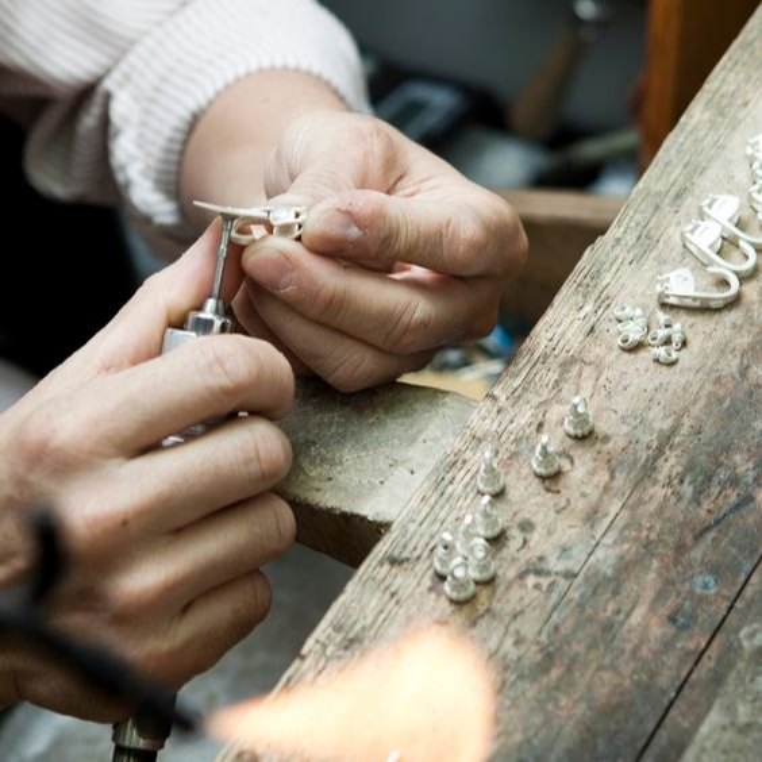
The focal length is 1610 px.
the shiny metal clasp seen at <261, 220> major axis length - 0.035 metres.
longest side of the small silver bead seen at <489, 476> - 0.014 metres.
